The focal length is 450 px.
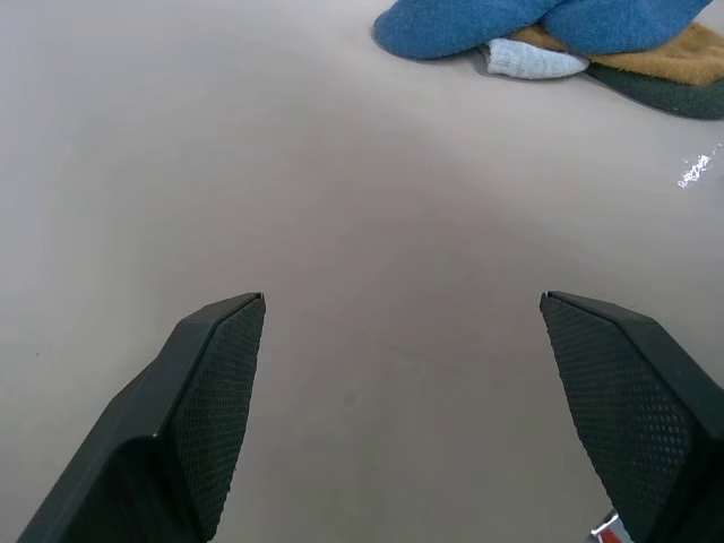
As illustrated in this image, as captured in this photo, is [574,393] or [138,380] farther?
[574,393]

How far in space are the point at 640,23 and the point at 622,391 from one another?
252 mm

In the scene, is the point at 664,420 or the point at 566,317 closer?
the point at 664,420

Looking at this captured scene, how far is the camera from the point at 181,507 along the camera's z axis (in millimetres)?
62

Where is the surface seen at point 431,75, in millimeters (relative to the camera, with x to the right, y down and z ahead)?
(39, -117, 262)

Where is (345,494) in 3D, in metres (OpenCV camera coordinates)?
(-0.004, 0.050, 0.101)

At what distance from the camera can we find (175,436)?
5.9 cm

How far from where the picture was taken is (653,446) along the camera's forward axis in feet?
0.212

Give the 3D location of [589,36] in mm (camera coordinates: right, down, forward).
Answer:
(123, -130, 242)

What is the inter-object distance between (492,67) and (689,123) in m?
0.117

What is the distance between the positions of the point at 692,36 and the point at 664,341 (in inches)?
10.75

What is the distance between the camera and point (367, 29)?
0.952 feet

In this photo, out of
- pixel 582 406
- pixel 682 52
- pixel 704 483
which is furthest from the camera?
pixel 682 52

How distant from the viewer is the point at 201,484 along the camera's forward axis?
0.065 meters

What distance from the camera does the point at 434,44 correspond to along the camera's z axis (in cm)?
25.3

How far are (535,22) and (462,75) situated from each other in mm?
51

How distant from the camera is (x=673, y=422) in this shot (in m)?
0.061

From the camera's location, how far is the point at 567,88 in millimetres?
264

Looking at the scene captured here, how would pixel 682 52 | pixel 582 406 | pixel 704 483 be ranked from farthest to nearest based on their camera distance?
1. pixel 682 52
2. pixel 582 406
3. pixel 704 483

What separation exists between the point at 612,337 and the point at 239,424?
0.222ft

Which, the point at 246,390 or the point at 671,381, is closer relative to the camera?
the point at 671,381

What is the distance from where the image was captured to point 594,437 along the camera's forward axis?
0.264 feet

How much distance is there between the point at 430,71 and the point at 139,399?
255 millimetres
